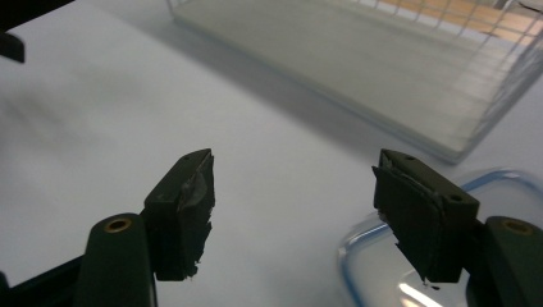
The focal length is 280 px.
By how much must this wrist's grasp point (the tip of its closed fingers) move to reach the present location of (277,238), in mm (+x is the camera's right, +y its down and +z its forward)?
(-4, 59, 100)

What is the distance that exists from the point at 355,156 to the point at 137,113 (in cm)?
22.5

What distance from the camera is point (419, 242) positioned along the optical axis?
3.01 inches

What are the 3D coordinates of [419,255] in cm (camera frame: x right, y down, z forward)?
(4.1, 2.8, 7.7)

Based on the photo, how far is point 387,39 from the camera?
0.33 m

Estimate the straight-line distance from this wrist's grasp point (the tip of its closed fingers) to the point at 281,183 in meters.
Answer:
0.13

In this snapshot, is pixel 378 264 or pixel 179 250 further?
pixel 378 264

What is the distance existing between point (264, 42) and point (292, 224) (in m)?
0.23

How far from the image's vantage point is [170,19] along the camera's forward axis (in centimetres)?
38.9

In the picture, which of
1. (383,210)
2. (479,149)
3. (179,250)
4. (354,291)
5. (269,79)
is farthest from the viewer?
(269,79)

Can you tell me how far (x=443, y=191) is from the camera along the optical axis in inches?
2.80

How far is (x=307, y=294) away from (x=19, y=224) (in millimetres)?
241

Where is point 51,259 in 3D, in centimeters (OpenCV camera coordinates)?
(-16.9, 8.2, 21.3)

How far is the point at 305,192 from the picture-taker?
231 mm

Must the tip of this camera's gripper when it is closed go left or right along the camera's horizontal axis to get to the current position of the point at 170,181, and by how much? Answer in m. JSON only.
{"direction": "left", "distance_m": 0.038}

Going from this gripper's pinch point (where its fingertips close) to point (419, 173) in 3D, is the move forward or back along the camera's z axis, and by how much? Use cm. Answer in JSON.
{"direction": "back", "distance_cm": 3.2}

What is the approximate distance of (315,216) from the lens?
219 millimetres

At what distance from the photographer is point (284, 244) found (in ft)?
0.69

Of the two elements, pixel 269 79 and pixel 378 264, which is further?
pixel 269 79

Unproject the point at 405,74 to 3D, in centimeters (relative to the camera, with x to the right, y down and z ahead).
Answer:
(14.1, -8.3, 29.2)

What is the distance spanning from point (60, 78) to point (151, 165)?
0.19 m

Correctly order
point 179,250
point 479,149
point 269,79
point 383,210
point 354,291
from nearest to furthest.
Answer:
point 179,250, point 383,210, point 354,291, point 479,149, point 269,79

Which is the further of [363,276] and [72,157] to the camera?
[72,157]

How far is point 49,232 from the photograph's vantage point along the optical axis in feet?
0.74

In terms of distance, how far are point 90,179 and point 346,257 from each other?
0.23 metres

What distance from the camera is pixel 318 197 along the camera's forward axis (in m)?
0.23

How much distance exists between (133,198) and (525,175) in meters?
0.32
